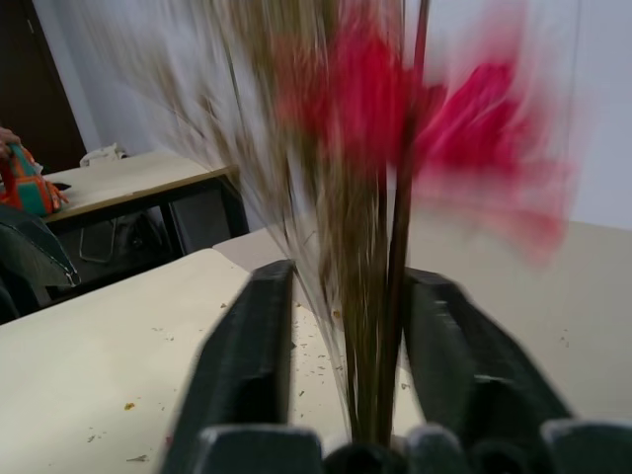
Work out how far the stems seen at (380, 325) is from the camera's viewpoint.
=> 3.6 in
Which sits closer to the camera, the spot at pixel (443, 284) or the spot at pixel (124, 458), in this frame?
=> the spot at pixel (443, 284)
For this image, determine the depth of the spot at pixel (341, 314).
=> 3.6 in
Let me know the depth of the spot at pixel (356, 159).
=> 3.3 in
